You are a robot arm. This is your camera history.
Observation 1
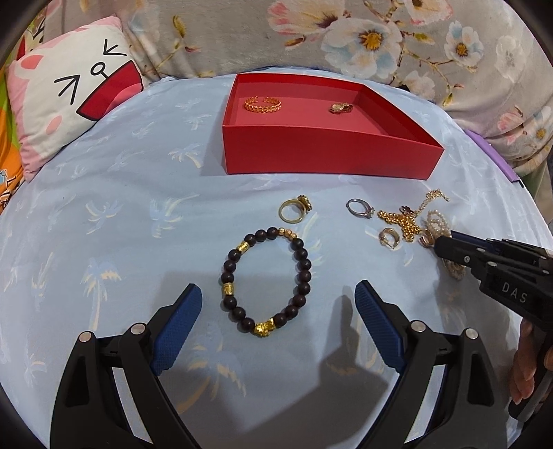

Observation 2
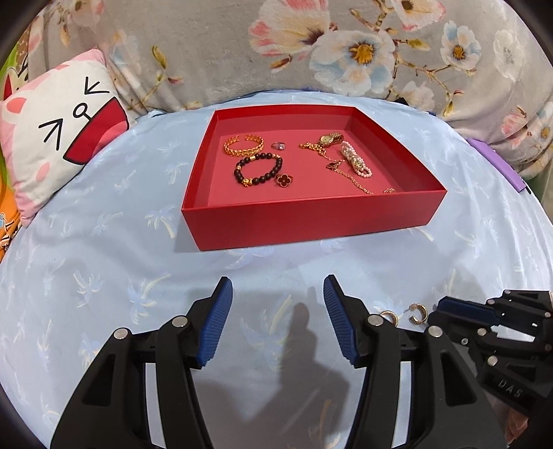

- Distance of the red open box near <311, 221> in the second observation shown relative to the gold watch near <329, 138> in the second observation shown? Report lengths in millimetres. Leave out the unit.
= 191
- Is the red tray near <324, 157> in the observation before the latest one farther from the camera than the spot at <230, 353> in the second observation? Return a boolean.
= true
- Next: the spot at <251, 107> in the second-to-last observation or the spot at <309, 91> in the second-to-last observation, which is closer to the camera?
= spot at <251, 107> in the second-to-last observation
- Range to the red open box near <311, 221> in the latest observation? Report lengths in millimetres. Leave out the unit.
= 163
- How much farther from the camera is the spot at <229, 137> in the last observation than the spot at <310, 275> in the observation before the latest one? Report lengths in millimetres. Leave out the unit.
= 197
